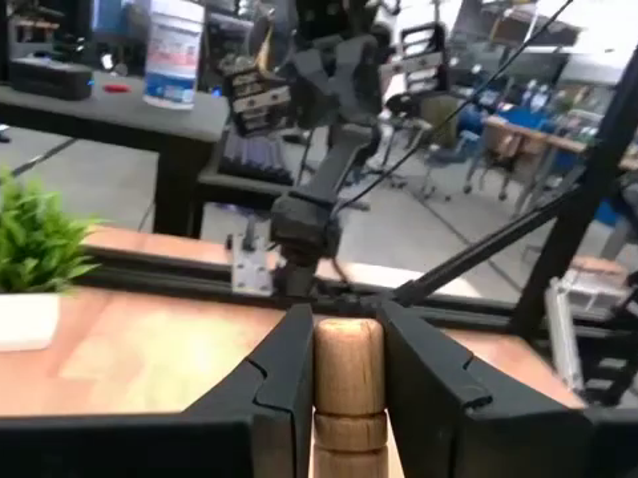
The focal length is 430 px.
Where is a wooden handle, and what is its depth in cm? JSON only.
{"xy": [347, 337], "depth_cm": 8.6}
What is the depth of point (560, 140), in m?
3.81
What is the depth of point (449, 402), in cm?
6.1
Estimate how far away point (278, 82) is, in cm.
34.9
